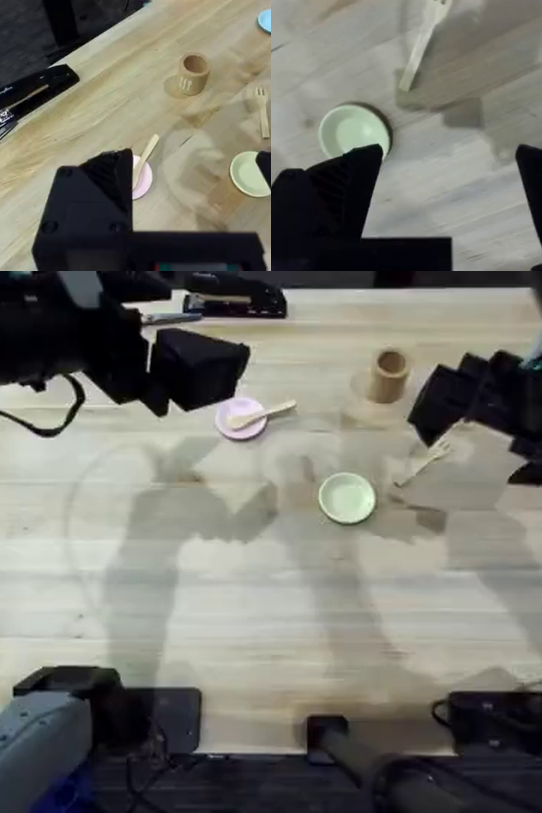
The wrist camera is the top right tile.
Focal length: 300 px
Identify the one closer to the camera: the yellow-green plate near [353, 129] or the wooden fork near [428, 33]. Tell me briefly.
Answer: The wooden fork, I think.
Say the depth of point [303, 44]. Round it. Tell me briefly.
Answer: 32 centimetres.
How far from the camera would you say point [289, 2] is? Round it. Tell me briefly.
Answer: Around 31 centimetres.
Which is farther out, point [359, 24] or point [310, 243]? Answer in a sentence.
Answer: The farther one is point [359, 24].
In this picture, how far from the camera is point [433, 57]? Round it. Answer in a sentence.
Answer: I'd say 30 centimetres.
